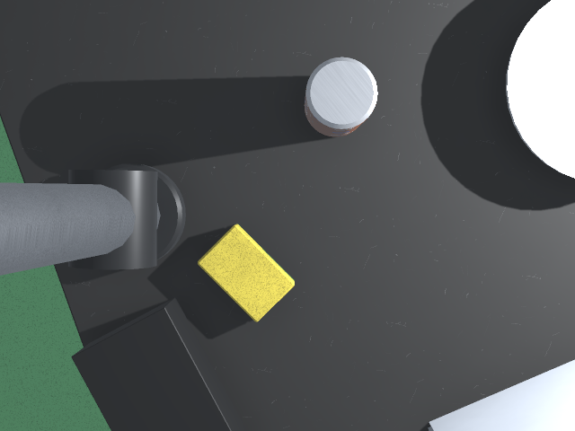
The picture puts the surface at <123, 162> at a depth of 0.87 meters.
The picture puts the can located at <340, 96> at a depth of 0.74 meters.
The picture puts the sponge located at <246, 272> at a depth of 0.84 meters.
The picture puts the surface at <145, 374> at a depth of 0.80 meters.
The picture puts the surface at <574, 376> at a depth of 0.82 meters.
